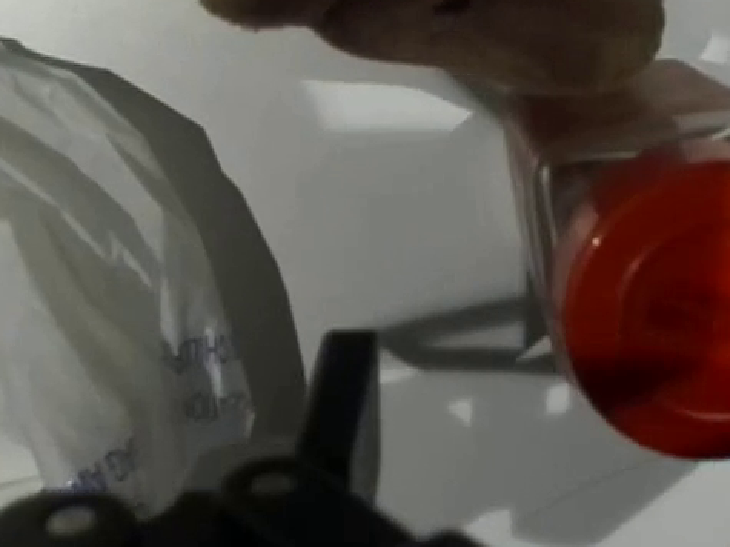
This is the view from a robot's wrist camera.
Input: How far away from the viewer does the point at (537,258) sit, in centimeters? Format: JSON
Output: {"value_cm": 19.0}
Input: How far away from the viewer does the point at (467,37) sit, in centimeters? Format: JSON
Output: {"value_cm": 20.1}
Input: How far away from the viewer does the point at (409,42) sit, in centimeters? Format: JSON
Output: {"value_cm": 20.4}
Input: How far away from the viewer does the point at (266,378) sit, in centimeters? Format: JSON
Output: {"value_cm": 26.4}
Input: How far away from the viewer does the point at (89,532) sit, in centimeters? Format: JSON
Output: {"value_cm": 10.9}
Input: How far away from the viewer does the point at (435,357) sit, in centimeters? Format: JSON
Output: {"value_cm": 26.9}
